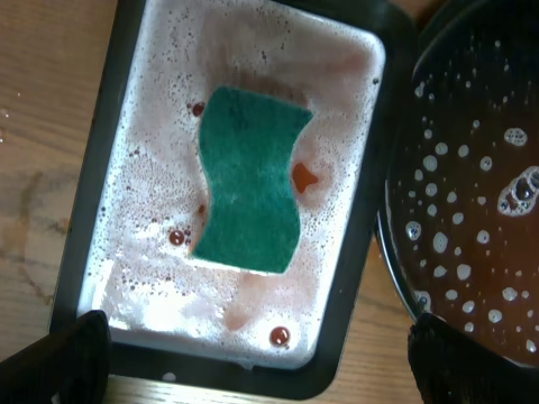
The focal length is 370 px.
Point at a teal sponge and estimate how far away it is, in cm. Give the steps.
Pixel: (249, 181)
Edge pixels: (240, 268), (258, 93)
Size in the image = √((258 − 240)² + (268 − 93)²) = 176 px
Real size ≈ 11.4 cm
Depth = focal length × real size / size in the image = 370 × 11.4 / 176 = 24.0 cm
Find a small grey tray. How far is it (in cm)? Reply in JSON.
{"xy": [92, 158], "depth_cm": 24.1}
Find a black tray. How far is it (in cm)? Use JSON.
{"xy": [390, 240], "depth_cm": 28.0}
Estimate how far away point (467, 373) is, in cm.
7.0
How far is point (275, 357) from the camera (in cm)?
27.4
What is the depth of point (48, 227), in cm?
24.9
